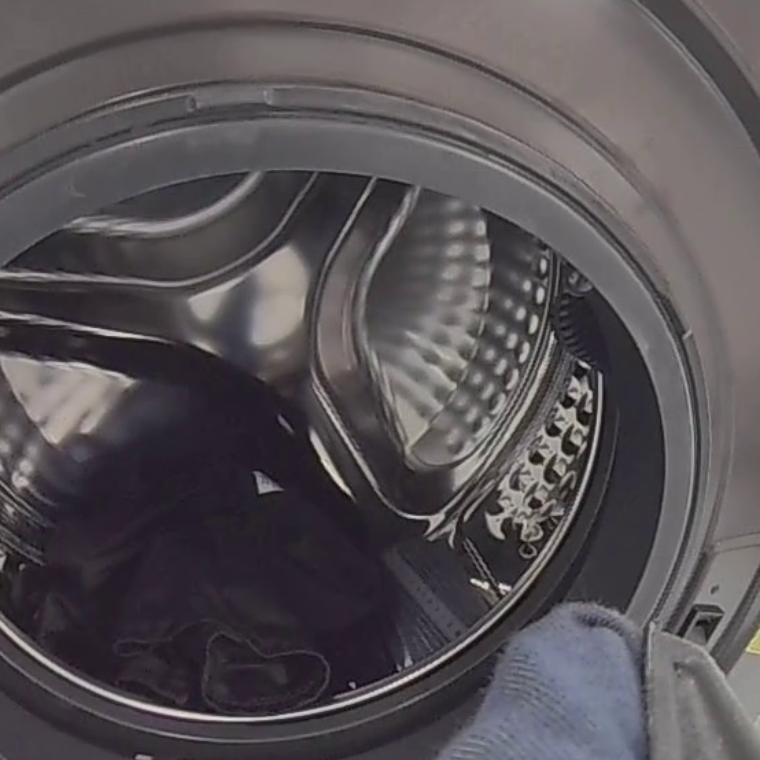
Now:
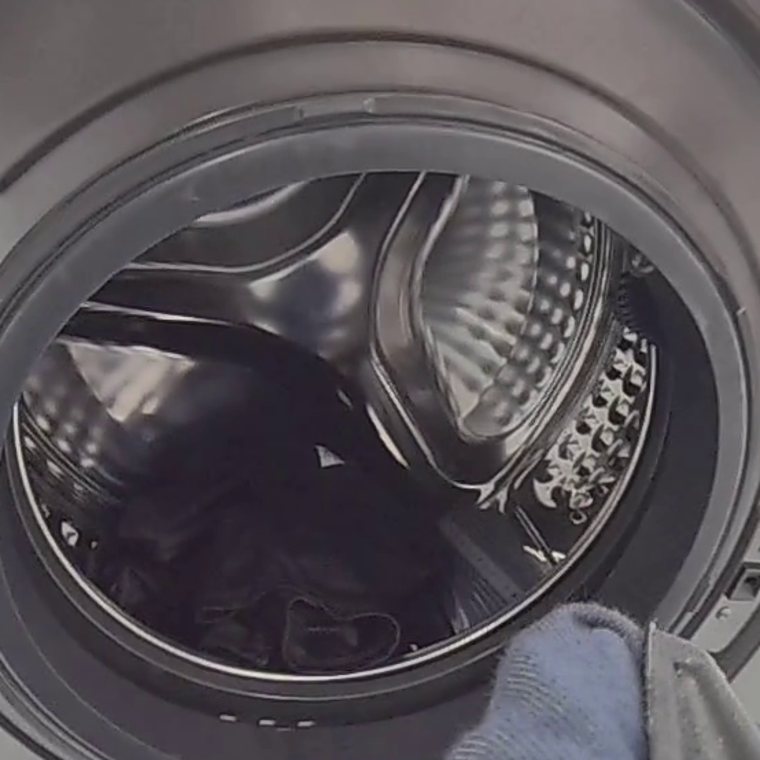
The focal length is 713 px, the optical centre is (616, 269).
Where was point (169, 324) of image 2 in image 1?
[106, 340]
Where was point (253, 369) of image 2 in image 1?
[191, 390]
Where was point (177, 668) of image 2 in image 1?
[89, 704]
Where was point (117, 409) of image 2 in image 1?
[51, 428]
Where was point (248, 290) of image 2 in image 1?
[186, 306]
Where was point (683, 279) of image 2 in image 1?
[623, 298]
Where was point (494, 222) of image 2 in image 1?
[449, 243]
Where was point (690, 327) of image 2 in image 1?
[632, 351]
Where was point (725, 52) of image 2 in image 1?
[671, 53]
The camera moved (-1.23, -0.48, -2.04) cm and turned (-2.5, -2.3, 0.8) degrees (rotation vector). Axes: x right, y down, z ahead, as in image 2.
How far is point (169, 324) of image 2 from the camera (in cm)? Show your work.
Same point in image 1: (106, 340)
Lens distortion: too large to triangulate
Estimated depth ≈ 44.0 cm
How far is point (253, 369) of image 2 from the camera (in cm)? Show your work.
Same point in image 1: (191, 390)
Lens distortion: too large to triangulate
Estimated depth ≈ 47.9 cm
